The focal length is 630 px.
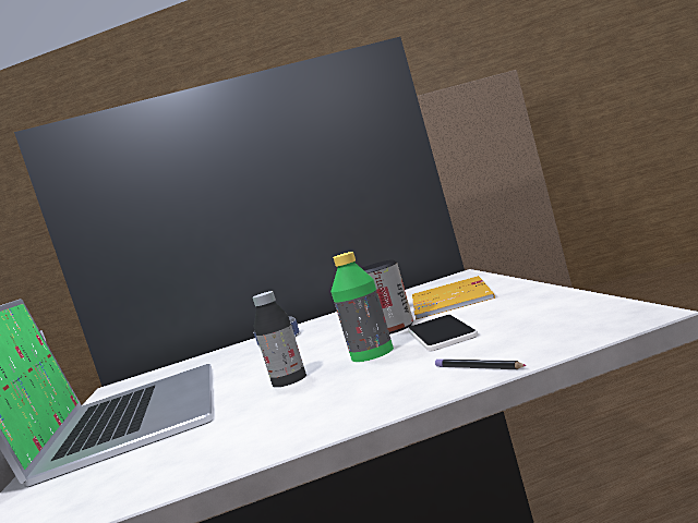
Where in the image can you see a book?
(450, 296)

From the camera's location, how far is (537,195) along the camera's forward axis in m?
2.848

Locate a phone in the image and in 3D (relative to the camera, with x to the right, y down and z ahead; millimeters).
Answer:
(442, 332), at (133, 101, 890)

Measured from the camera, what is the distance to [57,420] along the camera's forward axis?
3.166 feet

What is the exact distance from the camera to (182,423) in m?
0.813

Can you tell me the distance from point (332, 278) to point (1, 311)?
26.59 inches

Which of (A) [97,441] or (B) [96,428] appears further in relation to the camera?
(B) [96,428]

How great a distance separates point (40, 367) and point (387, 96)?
898mm

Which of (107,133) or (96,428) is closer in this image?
(96,428)

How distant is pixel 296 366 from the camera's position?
0.892m

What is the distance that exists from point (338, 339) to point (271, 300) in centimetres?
23.1

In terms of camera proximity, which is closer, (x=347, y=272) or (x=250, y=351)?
(x=347, y=272)

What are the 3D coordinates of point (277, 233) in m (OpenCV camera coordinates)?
(-0.159, -0.062, 1.411)

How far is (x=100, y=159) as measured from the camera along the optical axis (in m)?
1.345

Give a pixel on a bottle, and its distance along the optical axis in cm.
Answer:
(359, 311), 88.4 cm

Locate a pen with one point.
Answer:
(479, 364)

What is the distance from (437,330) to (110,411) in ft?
1.723

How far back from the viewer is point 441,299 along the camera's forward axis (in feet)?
3.686

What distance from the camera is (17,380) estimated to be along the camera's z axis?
896 millimetres

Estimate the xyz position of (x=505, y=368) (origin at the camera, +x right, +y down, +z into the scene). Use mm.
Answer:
(172, 118, 683)

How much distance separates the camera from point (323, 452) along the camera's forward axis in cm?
62.3
